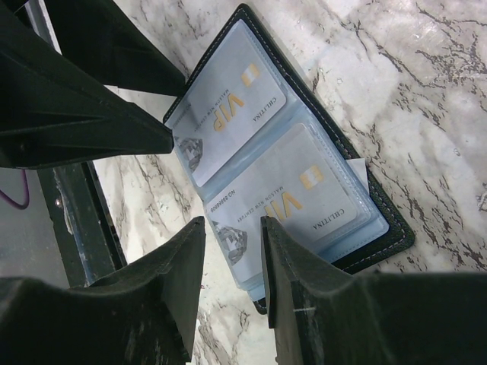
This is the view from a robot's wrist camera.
Q1. Lateral offset, tool tip to the card holder at x=355, y=254 (centimetres)? Answer in a sentence.
A1. The TCP must translate sideways to align with the card holder at x=355, y=254, by 5.7 centimeters to the right.

